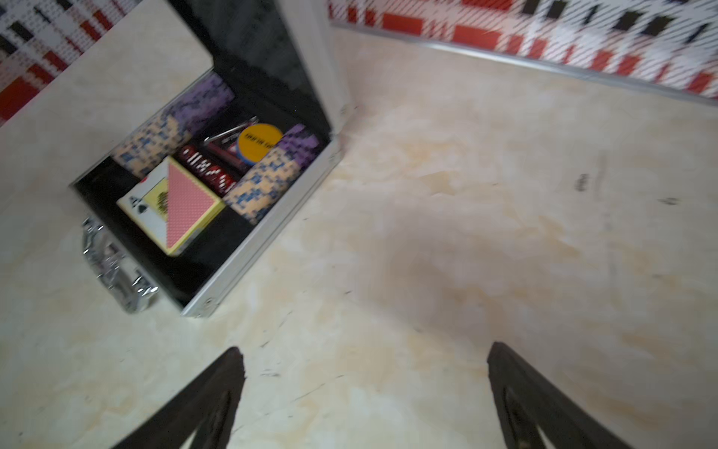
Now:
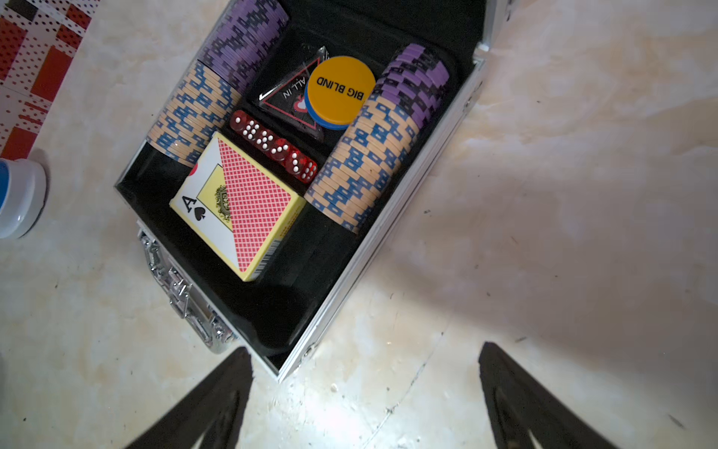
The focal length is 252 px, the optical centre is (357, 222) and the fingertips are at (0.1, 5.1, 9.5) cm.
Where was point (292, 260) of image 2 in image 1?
[208, 244]
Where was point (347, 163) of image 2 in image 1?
[251, 180]
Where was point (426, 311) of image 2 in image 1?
[296, 279]
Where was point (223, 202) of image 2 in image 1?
[163, 202]
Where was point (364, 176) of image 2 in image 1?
[260, 188]
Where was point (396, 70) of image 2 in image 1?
[288, 136]
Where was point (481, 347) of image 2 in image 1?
[324, 298]
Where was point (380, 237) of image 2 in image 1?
[271, 229]
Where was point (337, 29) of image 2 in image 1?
[263, 109]
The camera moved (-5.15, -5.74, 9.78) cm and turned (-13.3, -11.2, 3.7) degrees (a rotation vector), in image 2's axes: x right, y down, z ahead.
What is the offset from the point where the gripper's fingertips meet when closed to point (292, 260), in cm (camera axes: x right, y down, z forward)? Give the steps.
In image 1: (208, 244)
Lens distortion: small
Corrected for the turn = (208, 244) rotated by (13.3, 11.2, -3.7) degrees = (268, 193)
Shift in y = 193 - 260 = -67 px
Pixels from centre = 193 - 222 = -29 px
Depth = (focal length * move down - pixels from centre * move ahead) / shift = (252 * (-5.74) - (-29) * 9.78) / (-67) = (-1446.48 - (-283.62)) / (-67) = -1162.86 / (-67) = 17.4 cm
Right of the camera: about -4.5 cm
Down from the camera: about 2.4 cm
From the fingertips = (right, down, depth) - fingertips = (-4.5, 2.4, 17.4) - (0.1, 5.1, 9.5) = (-4.6, -2.7, 7.9) cm
If I closed now, would that point be between the fingertips? no
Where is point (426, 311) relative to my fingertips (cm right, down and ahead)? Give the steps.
In image 1: (296, 279)
Lens distortion: small
Corrected for the turn = (296, 279) rotated by (13.3, 11.2, -3.7) degrees = (349, 221)
Shift in y = 221 - 311 = -90 px
Pixels from centre = 221 - 222 = -1 px
Depth = (focal length * move down - pixels from centre * move ahead) / shift = (252 * (-5.74) - (-1) * 9.78) / (-90) = (-1446.48 - (-9.78)) / (-90) = -1436.7 / (-90) = 16.0 cm
Right of the camera: about 4.4 cm
Down from the camera: about 5.3 cm
From the fingertips = (right, down, depth) - fingertips = (4.4, 5.3, 16.0) - (0.1, 5.1, 9.5) = (4.3, 0.2, 6.5) cm
If I closed now, would that point be between the fingertips? no
